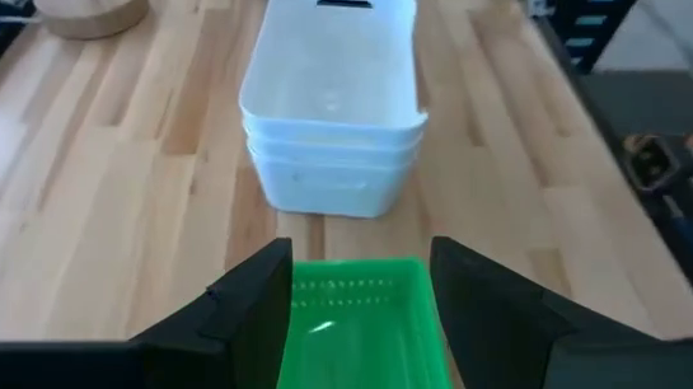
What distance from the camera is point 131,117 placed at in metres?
0.446

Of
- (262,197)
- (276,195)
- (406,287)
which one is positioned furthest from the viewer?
(262,197)

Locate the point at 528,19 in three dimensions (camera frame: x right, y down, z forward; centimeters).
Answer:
(26.6, -25.6, 60.5)

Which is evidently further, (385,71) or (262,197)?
(385,71)

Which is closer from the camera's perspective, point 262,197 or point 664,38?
point 262,197

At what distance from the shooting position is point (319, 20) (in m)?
0.420

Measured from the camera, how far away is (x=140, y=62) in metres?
0.501

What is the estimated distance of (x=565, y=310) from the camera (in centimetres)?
6.8

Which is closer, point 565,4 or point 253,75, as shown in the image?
point 253,75

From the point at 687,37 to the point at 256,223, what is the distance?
2.767 meters

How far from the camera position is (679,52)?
7.020ft

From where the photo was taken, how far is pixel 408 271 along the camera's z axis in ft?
0.946

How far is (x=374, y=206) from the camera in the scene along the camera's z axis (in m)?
0.368

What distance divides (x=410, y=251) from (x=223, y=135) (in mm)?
231

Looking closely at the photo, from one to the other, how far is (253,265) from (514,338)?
2.02 inches

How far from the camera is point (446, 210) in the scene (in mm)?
398

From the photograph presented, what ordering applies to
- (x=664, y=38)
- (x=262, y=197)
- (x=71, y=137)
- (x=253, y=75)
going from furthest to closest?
1. (x=664, y=38)
2. (x=71, y=137)
3. (x=262, y=197)
4. (x=253, y=75)

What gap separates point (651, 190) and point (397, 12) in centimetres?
30.1

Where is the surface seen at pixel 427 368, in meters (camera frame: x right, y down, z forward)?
(0.051, 0.110, 0.264)

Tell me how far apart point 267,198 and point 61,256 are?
0.603 ft

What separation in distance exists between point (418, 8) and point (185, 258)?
488 millimetres

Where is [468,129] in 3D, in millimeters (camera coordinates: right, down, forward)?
(136, -73, 465)

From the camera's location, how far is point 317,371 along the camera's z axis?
0.302 metres
